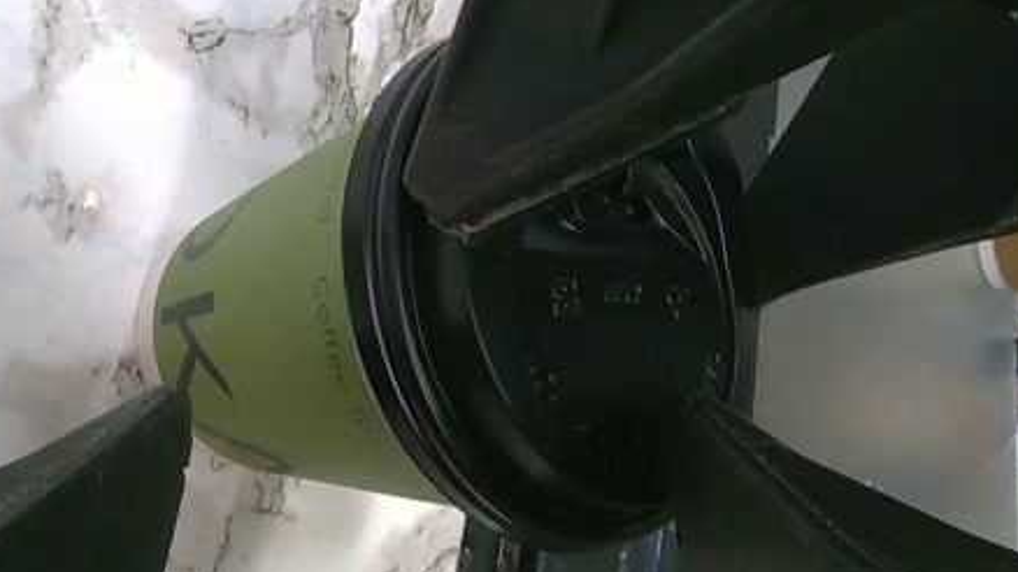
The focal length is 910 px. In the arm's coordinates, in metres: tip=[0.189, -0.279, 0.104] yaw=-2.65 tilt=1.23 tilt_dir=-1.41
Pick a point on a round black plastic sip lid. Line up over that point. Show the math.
Round black plastic sip lid: pixel (531, 356)
Where the gripper would land: (422, 414)
Offset right in the picture ≈ -0.001 m
Offset up in the picture ≈ 0.006 m
Picture right, in the arm's axes = (cos(yaw), sin(yaw)) = (cos(-2.65), sin(-2.65)) = (-0.882, -0.472)
Picture up, in the arm's axes = (-sin(yaw), cos(yaw)) = (0.472, -0.882)
Move = offset right * picture right + offset up * picture up = -0.001 * (-0.882, -0.472) + 0.006 * (0.472, -0.882) = (0.004, -0.005) m
Target = tip + move = (0.189, -0.279) + (0.004, -0.005) = (0.193, -0.284) m
Length of the move = sqrt(0.004^2 + (-0.005)^2) = 0.006 m
Lined up already (within 0.02 m)? 0.006 < 0.02, so yes
